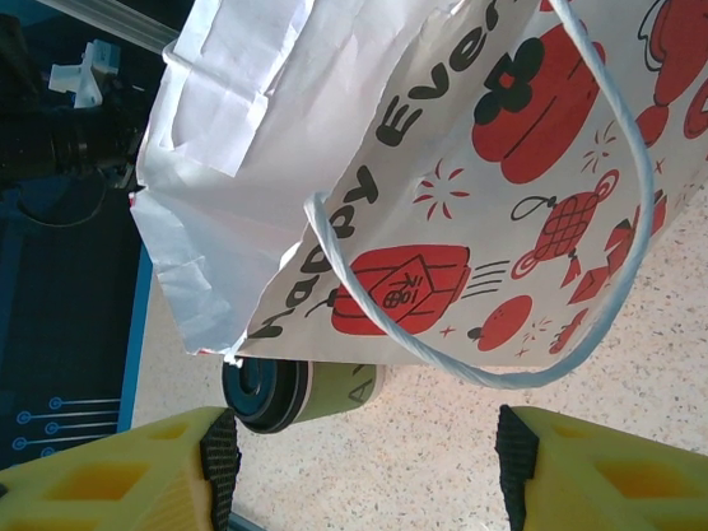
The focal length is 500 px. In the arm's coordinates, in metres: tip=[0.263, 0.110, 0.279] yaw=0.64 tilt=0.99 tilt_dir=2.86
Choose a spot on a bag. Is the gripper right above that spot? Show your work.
Bag: at (485, 214)
Going straight down, the gripper lands at: (686, 396)
Gap right in the image ≈ -0.020 m
Gap up in the image ≈ 0.070 m
Image right, in the arm's axes = (cos(yaw), sin(yaw)) = (cos(0.64), sin(0.64)) = (0.802, 0.597)
Image up, in the arm's axes = (-sin(yaw), cos(yaw)) = (-0.597, 0.802)
Move = gap right * image right + gap up * image up = -0.020 * (0.802, 0.597) + 0.070 * (-0.597, 0.802) = (-0.058, 0.044) m
Target = tip + move = (0.263, 0.110) + (-0.058, 0.044) = (0.205, 0.154) m
Length of the move = sqrt((-0.058)^2 + 0.044^2) = 0.073 m
Lined up (within 0.02 m)? 0.073 >= 0.02, so no
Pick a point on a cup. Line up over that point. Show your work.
Cup: at (270, 392)
Going straight down, the gripper lands at: (686, 396)
Gap right in the image ≈ -0.230 m
Gap up in the image ≈ 0.003 m
Image right, in the arm's axes = (cos(yaw), sin(yaw)) = (cos(0.64), sin(0.64)) = (0.802, 0.597)
Image up, in the arm's axes = (-sin(yaw), cos(yaw)) = (-0.597, 0.802)
Move = gap right * image right + gap up * image up = -0.230 * (0.802, 0.597) + 0.003 * (-0.597, 0.802) = (-0.186, -0.135) m
Target = tip + move = (0.263, 0.110) + (-0.186, -0.135) = (0.077, -0.025) m
Length of the move = sqrt((-0.186)^2 + (-0.135)^2) = 0.230 m
Lined up already (within 0.02 m)? 0.230 >= 0.02, so no
